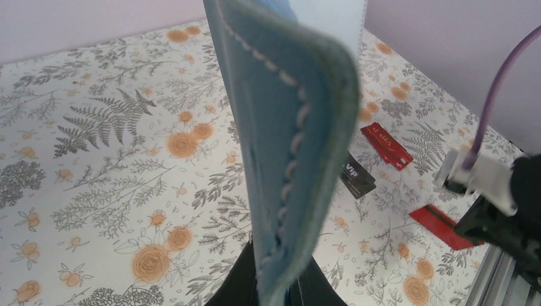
> distance from camera to the spot at (422, 143)?
The depth is 57cm.
> Estimate the distance between the camera and the spot at (60, 128).
I'd estimate 39cm.
> Which of the two, the spot at (47, 40) or the spot at (368, 42), is further from the camera?
I'd go with the spot at (368, 42).
> Can you tell me which is farther away, the spot at (34, 157) or the spot at (438, 235)?
The more distant is the spot at (438, 235).
> Tell me how far into the scene the spot at (491, 191) sits, measured from the camera.
Roughly 28cm.
> Could you tell me how far apart the spot at (422, 143) and the spot at (47, 40) really are?
roughly 70cm
> need distance the spot at (60, 128) to the spot at (34, 157)
I get 5cm.
